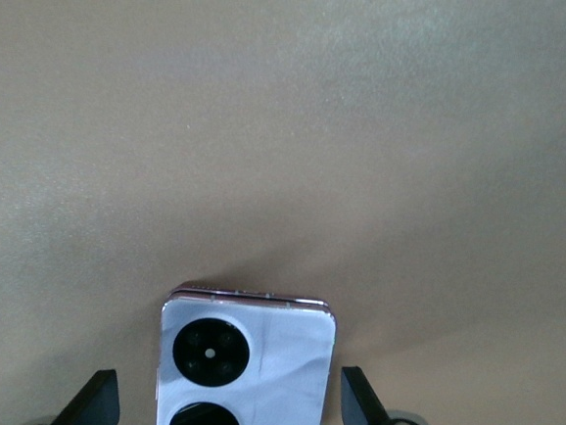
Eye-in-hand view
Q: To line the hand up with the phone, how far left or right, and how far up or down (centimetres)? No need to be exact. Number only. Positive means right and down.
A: [1, -1]
